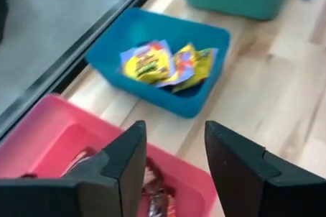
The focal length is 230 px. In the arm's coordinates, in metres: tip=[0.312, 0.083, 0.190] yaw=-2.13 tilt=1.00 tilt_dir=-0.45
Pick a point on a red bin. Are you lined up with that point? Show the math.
Red bin: at (60, 137)
Where the gripper would land if it went straight down: (194, 208)
Error right in the image ≈ -0.193 m
Error up in the image ≈ 0.103 m
Image right, in the arm's axes = (cos(yaw), sin(yaw)) = (cos(-2.13), sin(-2.13)) = (-0.531, -0.848)
Image up, in the arm's axes = (-sin(yaw), cos(yaw)) = (0.848, -0.531)
Move = error right · image right + error up · image up = -0.193 · (-0.531, -0.848) + 0.103 · (0.848, -0.531) = (0.190, 0.109) m
Target = tip + move = (0.312, 0.083) + (0.190, 0.109) = (0.502, 0.192) m
Length of the move = √(0.190² + 0.109²) = 0.219 m
Lined up (within 0.02 m)? 0.219 ≥ 0.02, so no
